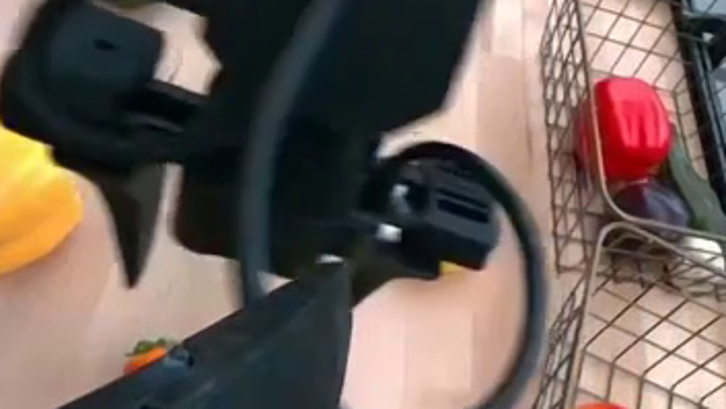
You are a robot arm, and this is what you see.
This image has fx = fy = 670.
In this image, the depth of the spot at pixel column 441, row 161 is roughly 0.290 m.
The real-world distance between the spot at pixel column 418, row 46 and the spot at pixel column 441, row 161 is approximately 0.141 m.
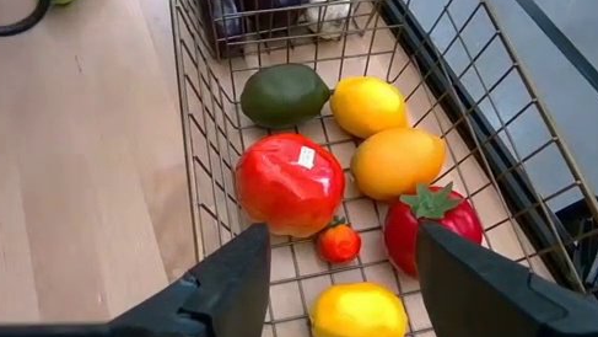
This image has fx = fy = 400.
In this image, the depth of the spot at pixel column 533, row 17 is roughly 1.739 m.
The real-world distance between the spot at pixel column 60, row 321 and the spot at pixel column 225, row 96 is approximately 0.230 m.
